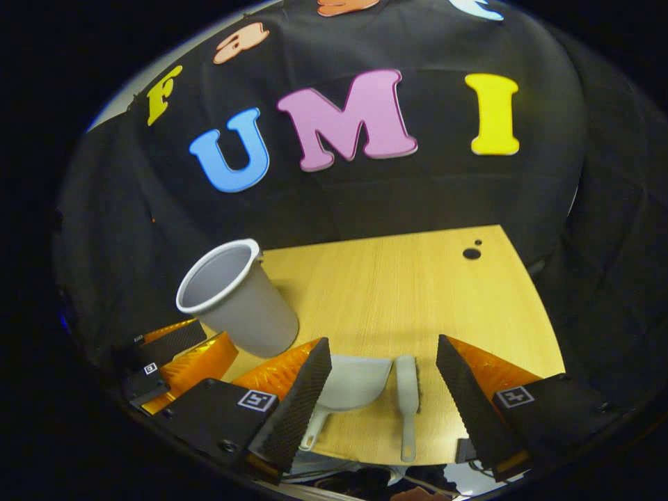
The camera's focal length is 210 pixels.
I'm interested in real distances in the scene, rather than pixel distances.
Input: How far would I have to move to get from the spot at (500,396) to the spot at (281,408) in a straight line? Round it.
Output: around 10 cm
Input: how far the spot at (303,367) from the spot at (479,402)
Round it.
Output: around 10 cm
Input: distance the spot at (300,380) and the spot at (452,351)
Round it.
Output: around 9 cm
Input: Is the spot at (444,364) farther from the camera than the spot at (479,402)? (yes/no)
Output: yes
